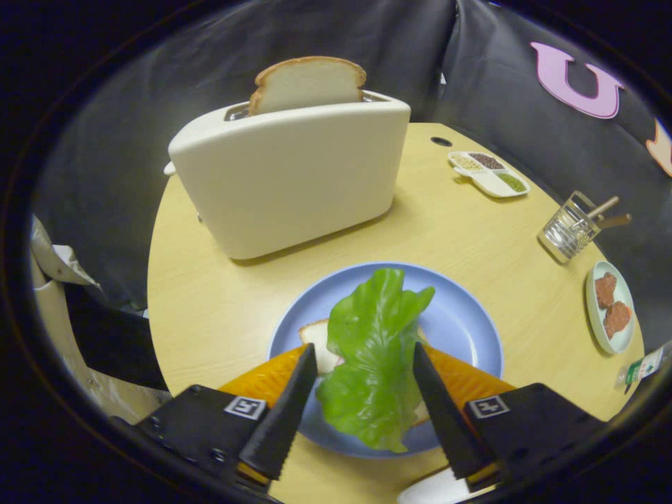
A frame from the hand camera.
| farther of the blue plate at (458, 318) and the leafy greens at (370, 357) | The blue plate |
